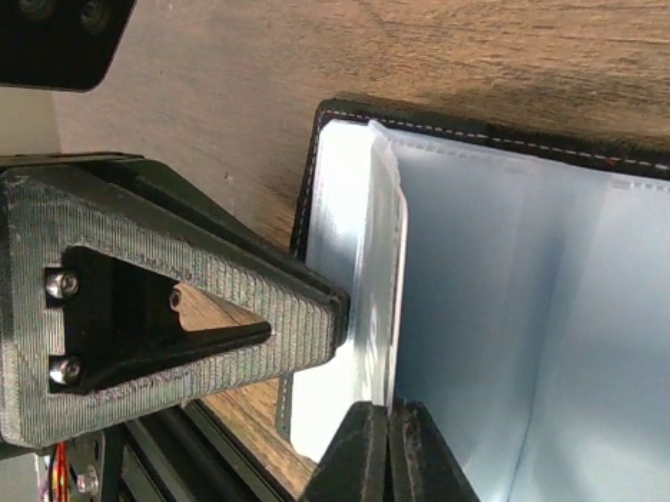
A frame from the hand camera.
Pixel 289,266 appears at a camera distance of 139 millimeters.
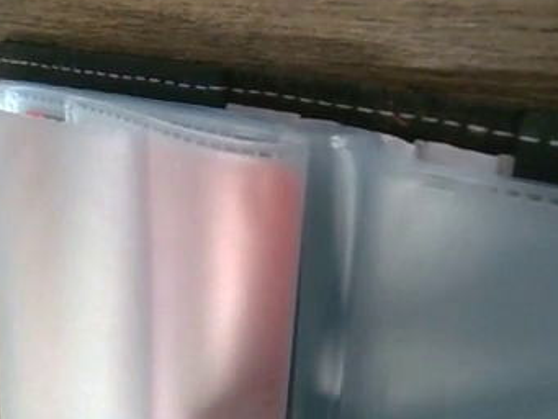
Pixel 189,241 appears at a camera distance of 85 millimeters.
